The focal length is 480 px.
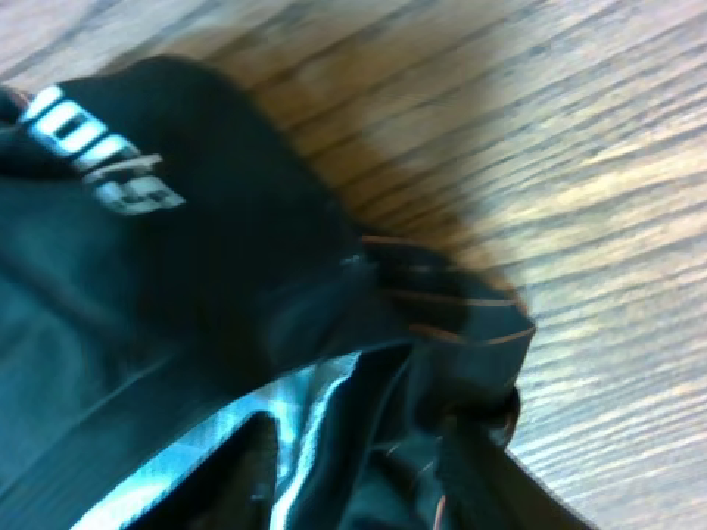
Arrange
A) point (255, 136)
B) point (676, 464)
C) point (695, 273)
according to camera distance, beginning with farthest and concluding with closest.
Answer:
point (676, 464), point (695, 273), point (255, 136)

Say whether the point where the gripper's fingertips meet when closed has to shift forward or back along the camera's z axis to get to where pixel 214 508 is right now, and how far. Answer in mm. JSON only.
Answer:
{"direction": "back", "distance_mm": 36}

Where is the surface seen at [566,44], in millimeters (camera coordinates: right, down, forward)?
(45, -46, 99)

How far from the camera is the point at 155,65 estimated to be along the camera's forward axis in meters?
0.097

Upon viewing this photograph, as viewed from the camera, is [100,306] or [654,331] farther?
[654,331]

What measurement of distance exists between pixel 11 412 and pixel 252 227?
0.079m

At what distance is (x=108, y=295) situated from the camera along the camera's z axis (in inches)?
4.21

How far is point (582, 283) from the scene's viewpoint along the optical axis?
0.411ft

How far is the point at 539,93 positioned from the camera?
0.103m

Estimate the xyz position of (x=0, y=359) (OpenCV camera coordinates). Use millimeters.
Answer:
(-85, 23, 115)

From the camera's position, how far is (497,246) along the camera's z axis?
0.393ft

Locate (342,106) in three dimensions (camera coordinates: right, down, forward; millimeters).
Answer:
(-2, -34, 104)

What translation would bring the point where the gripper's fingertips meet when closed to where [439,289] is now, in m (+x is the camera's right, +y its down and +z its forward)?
(0.021, -0.028, 0.026)

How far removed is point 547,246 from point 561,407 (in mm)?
56

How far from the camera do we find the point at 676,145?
0.359 ft

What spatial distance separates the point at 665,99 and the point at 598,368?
0.247 feet

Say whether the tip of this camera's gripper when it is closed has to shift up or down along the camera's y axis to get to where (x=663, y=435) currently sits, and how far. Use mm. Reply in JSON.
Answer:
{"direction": "down", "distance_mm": 20}

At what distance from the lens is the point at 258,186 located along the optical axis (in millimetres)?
104

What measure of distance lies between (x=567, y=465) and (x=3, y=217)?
0.174 m

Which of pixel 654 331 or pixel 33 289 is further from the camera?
pixel 654 331

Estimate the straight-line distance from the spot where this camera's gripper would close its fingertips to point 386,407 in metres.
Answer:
0.027

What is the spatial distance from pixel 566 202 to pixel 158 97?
0.095 meters

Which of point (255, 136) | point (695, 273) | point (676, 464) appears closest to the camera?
point (255, 136)

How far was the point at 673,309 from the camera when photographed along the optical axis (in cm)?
13.0

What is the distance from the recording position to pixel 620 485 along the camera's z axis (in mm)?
161

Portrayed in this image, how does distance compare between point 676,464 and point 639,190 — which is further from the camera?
point 676,464

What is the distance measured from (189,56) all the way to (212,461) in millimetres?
78
